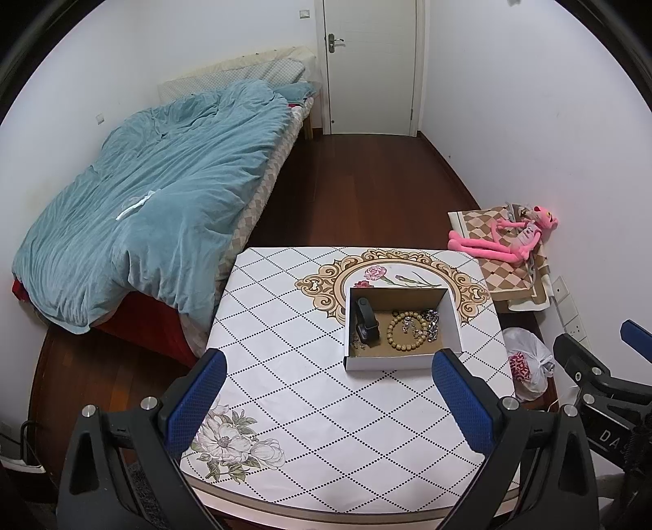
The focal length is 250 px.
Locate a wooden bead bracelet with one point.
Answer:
(407, 330)

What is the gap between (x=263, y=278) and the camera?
0.520 meters

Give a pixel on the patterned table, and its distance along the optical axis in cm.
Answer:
(293, 367), 39.7 cm

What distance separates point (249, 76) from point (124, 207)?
177.4cm

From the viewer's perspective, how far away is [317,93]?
5.552 ft

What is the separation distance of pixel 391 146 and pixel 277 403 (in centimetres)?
222.3

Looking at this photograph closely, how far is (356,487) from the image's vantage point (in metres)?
0.268

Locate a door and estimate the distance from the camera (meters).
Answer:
(368,65), 1.590 meters

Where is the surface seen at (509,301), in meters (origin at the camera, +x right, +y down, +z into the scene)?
(0.639, 0.084, 0.709)

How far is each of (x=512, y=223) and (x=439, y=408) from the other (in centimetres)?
87.2

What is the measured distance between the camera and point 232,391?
1.208 ft

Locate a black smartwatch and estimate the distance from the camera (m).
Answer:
[366,322], 0.391 m

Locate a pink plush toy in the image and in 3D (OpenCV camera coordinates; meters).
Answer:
(525, 236), at (0.758, -0.157, 0.728)

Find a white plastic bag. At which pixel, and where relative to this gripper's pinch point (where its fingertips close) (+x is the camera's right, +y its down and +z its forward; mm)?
(525, 363), offset (643, 245, 457)

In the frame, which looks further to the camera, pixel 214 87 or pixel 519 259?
pixel 214 87

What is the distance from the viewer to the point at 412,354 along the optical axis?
1.308ft

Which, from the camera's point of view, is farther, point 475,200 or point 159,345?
point 475,200

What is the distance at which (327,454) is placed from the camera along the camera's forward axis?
12.01 inches

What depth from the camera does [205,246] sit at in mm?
458

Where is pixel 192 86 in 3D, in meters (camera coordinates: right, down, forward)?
(-1.240, -1.746, 1.539)

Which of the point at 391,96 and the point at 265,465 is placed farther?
the point at 391,96

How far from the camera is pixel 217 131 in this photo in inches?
34.37

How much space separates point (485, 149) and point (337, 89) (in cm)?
146.6
